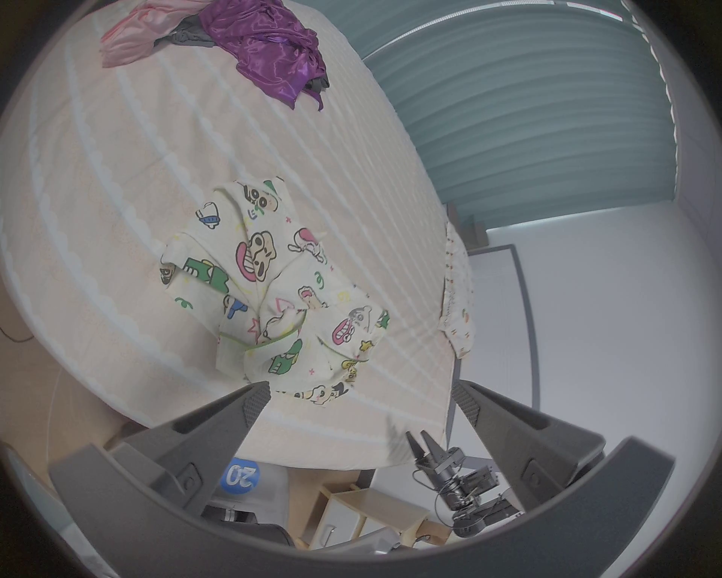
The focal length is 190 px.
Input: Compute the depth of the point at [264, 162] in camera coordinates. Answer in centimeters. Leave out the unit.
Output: 24.9
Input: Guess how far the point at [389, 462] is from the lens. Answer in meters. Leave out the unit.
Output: 0.409
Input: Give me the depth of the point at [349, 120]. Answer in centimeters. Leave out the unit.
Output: 45.5
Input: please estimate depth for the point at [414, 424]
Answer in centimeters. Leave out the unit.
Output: 53.7
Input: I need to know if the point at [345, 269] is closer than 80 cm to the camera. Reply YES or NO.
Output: YES
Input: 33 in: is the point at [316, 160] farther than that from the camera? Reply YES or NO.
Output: NO
